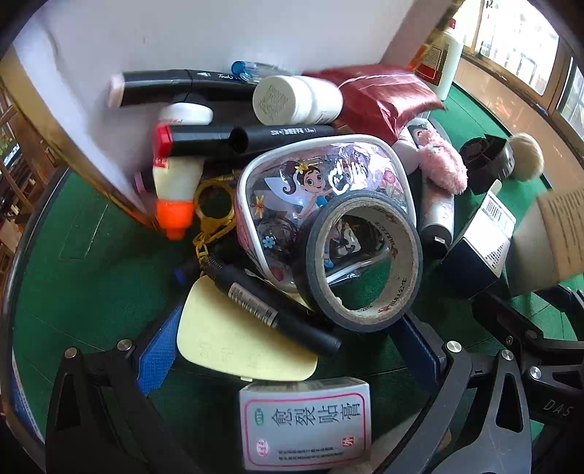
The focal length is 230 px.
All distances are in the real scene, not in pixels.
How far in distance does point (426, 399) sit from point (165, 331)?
0.445 ft

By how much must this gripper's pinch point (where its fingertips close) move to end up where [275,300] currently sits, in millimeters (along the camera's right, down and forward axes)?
(-5, -11, -45)

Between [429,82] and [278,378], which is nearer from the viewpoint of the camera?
[278,378]

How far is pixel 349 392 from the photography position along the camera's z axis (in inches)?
2.40

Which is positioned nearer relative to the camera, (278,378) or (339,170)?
(278,378)

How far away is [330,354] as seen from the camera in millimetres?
77

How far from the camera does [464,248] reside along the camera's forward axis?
9.6cm

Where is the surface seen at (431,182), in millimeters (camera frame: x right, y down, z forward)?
(103, -41, 137)

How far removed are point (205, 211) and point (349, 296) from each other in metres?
0.101

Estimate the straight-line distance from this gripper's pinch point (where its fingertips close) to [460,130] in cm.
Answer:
33.4

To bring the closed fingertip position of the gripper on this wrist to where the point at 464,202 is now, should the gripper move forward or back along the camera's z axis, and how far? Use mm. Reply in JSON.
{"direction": "forward", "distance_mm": 26}

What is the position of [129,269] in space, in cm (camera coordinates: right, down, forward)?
(-10.7, 2.0, 12.3)

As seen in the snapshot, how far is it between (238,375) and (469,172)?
230 millimetres

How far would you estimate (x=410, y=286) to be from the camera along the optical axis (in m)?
0.080

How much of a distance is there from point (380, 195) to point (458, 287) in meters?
0.093

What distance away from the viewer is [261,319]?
8.5cm

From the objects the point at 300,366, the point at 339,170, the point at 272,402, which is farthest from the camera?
the point at 339,170

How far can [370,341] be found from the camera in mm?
103

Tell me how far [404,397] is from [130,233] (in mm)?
204

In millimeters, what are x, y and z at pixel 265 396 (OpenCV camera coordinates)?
(-8, 53, 63)

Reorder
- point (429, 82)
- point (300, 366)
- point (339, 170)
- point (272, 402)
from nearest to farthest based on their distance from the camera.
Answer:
point (272, 402) → point (300, 366) → point (339, 170) → point (429, 82)

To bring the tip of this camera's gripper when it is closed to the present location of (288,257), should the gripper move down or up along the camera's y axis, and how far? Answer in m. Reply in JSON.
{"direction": "up", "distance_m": 0.027}

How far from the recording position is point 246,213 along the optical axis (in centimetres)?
8.8

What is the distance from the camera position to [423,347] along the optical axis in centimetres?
6.6

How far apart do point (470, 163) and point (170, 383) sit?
0.277 m

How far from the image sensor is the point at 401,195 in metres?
0.105
